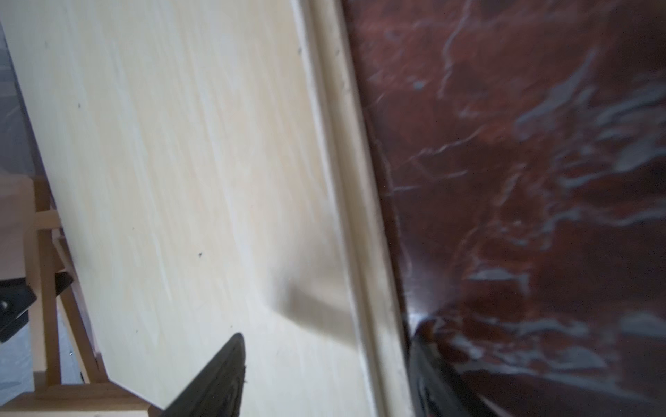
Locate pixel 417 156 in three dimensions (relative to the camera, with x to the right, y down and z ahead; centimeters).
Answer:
(3.2, -1.8, 8.2)

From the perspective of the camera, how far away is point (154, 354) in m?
0.182

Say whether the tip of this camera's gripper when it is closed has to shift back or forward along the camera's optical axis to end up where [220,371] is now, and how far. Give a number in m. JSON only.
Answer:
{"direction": "back", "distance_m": 0.022}

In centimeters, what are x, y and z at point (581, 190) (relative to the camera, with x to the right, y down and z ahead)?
(6.8, -0.5, 6.2)

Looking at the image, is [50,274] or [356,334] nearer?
[356,334]

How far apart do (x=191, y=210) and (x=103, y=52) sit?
0.098 meters

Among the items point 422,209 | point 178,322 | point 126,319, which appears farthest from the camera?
point 126,319

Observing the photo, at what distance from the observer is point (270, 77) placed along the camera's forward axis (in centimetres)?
8.5

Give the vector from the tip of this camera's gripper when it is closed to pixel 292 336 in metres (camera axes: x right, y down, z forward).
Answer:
(-0.016, 0.005, 0.014)

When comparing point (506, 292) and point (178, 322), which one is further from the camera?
point (178, 322)

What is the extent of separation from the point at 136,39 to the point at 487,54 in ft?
0.493

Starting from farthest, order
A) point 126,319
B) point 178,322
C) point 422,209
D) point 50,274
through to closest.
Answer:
point 50,274 → point 126,319 → point 178,322 → point 422,209

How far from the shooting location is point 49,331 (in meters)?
0.258

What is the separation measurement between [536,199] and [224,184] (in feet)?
0.376

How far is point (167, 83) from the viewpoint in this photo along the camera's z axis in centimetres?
11.0

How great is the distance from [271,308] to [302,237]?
0.041 metres

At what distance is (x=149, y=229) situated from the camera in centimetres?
14.6

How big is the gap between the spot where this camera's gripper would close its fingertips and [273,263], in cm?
3.8

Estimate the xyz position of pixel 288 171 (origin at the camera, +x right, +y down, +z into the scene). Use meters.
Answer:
(-0.014, -0.014, 0.091)

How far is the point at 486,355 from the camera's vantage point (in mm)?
82

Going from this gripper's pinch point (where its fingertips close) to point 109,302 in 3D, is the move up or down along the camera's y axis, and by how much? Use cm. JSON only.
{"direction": "down", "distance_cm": 2.5}

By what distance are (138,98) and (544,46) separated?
16.9cm

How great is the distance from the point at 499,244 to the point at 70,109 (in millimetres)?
264

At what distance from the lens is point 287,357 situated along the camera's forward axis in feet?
0.376

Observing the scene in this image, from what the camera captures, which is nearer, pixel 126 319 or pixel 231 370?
pixel 231 370

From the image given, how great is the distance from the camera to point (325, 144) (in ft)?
0.269

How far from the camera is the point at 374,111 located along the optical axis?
8.7cm
